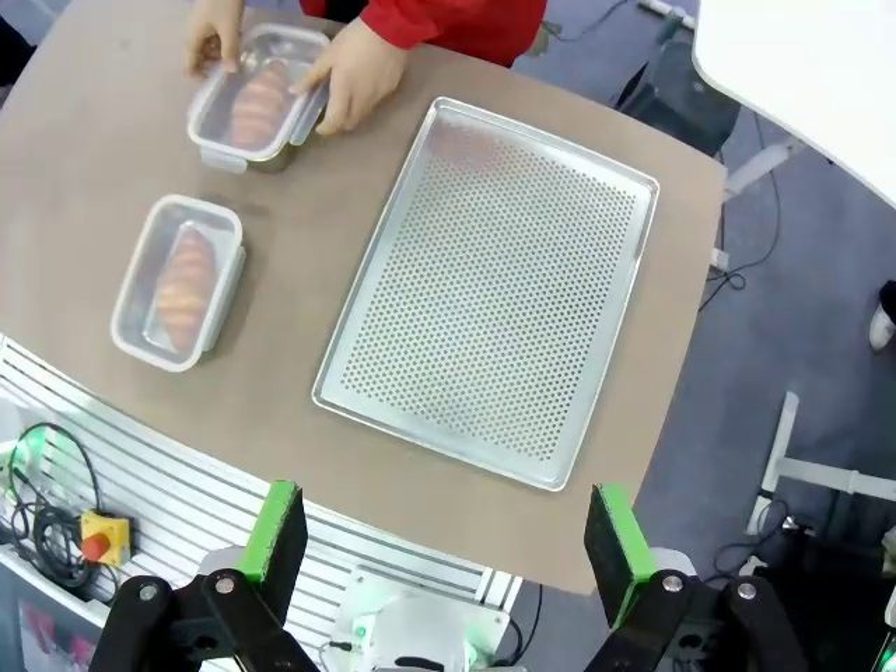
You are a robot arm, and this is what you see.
I'd like the distance from the camera to the perforated metal tray. (in cm)
The perforated metal tray sits about 58.1 centimetres away.
will need to grip the perforated metal tray, how wide is it
(in cm)
About 30.9 centimetres.
